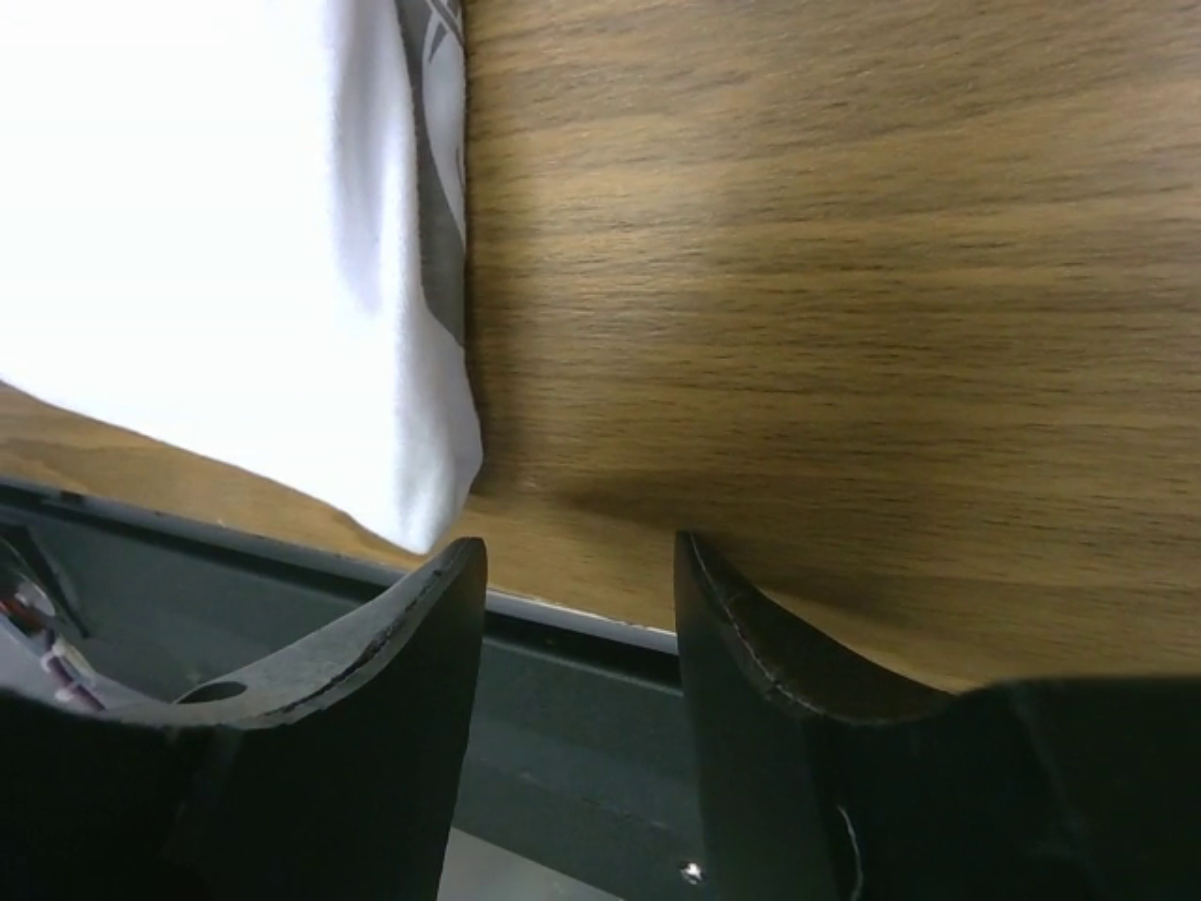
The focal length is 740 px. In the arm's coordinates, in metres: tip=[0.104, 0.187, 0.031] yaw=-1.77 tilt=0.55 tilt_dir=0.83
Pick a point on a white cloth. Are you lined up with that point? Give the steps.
White cloth: pixel (259, 338)
Where the gripper would land: (599, 525)
Offset right in the picture: about -0.067 m
Offset up in the picture: about 0.037 m
Picture right, in the arm's axes = (cos(yaw), sin(yaw)) = (cos(-1.77), sin(-1.77)) = (-0.198, -0.980)
Picture up, in the arm's axes = (-sin(yaw), cos(yaw)) = (0.980, -0.198)
Move = offset right * picture right + offset up * picture up = -0.067 * (-0.198, -0.980) + 0.037 * (0.980, -0.198) = (0.050, 0.058) m
Target = tip + move = (0.104, 0.187) + (0.050, 0.058) = (0.154, 0.245) m
Length of the move = sqrt(0.050^2 + 0.058^2) = 0.077 m
Lined up (within 0.02 m)? 0.077 >= 0.02, so no
